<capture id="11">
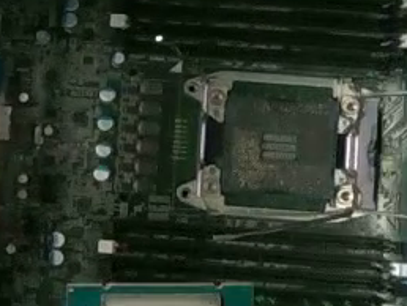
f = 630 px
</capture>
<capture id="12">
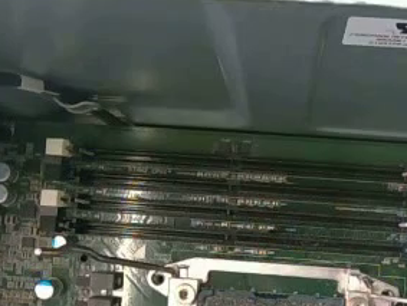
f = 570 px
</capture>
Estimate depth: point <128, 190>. The depth is 0.244 meters.
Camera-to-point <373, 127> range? Approximately 0.222 meters.
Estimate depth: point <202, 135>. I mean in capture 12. The depth is 0.244 meters.
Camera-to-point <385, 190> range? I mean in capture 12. I'd estimate 0.227 meters.
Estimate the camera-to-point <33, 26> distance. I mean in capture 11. 0.330 meters.
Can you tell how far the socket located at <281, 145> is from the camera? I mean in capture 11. It's roughly 0.339 meters from the lens.
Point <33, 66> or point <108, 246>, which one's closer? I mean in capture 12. Point <33, 66>, I think.
